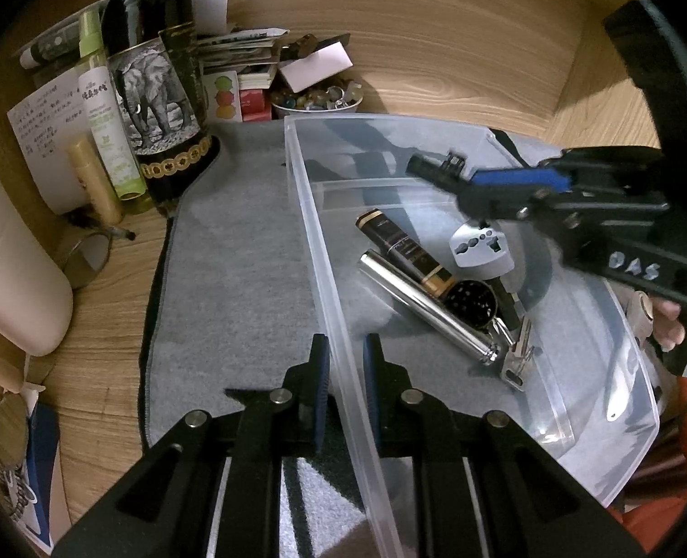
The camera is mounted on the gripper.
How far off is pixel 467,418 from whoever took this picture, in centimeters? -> Approx. 7.0 centimeters.
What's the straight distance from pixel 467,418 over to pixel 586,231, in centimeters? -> Approx. 8.0 centimeters.
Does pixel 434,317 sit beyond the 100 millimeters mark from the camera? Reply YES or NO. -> YES.
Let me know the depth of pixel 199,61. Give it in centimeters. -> Approx. 15.9 centimeters.
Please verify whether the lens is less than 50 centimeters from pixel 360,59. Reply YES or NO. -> YES.
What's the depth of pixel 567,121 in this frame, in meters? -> Approx. 0.339 meters.
